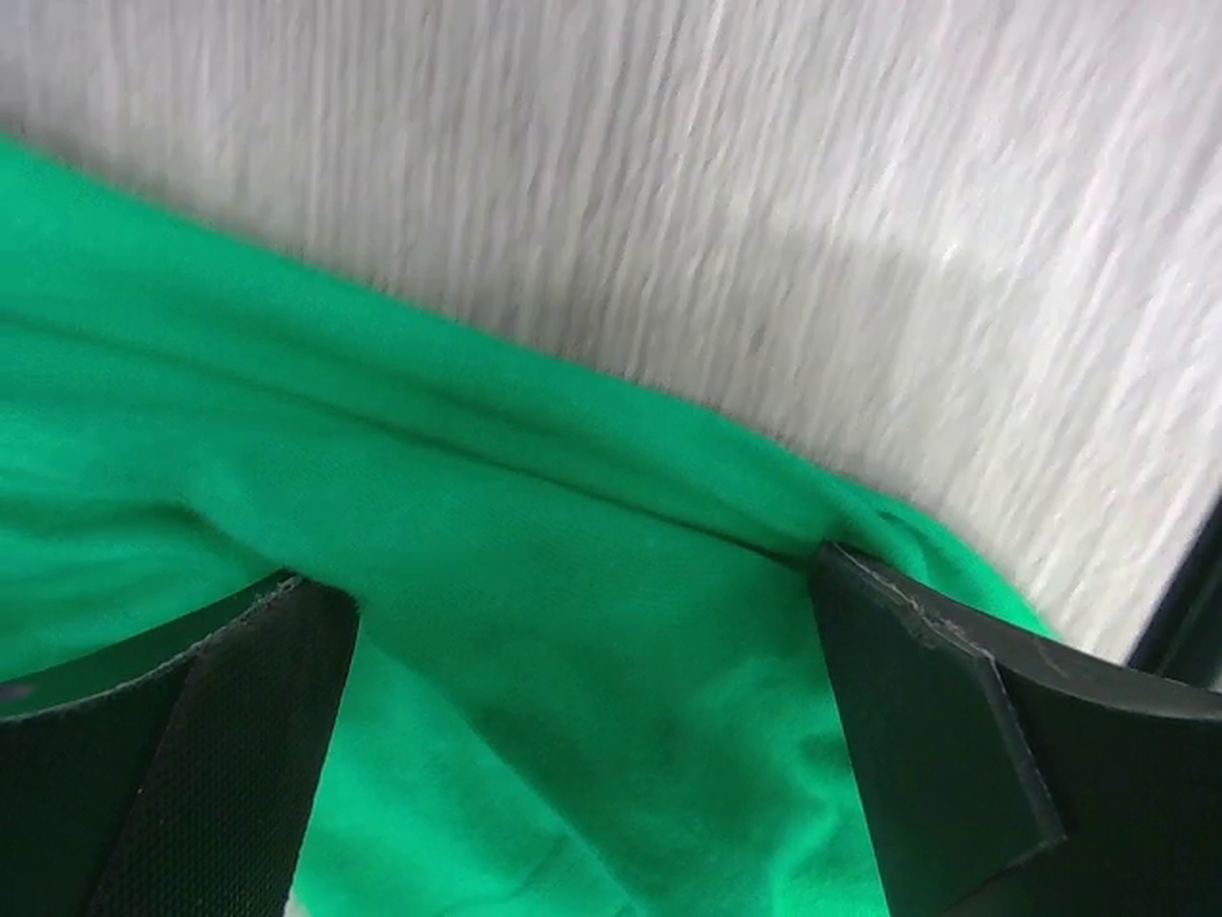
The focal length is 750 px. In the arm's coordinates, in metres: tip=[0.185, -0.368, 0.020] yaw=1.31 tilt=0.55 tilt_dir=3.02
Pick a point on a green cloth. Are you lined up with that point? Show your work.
Green cloth: pixel (587, 726)
Spot straight below the gripper: (595, 554)
Offset right in the image ~ -0.002 m
Offset up in the image ~ -0.037 m
Image right, in the arm's axes = (cos(yaw), sin(yaw)) = (cos(1.31), sin(1.31)) = (0.258, 0.966)
Image up, in the arm's axes = (-sin(yaw), cos(yaw)) = (-0.966, 0.258)
Move = offset right * image right + offset up * image up = -0.002 * (0.258, 0.966) + (-0.037) * (-0.966, 0.258) = (0.035, -0.011) m
New position = tip + move = (0.185, -0.368) + (0.035, -0.011) = (0.220, -0.379) m
Length of the move = sqrt(0.035**2 + (-0.011)**2) = 0.037 m
Lined up (within 0.02 m)? 0.037 >= 0.02, so no
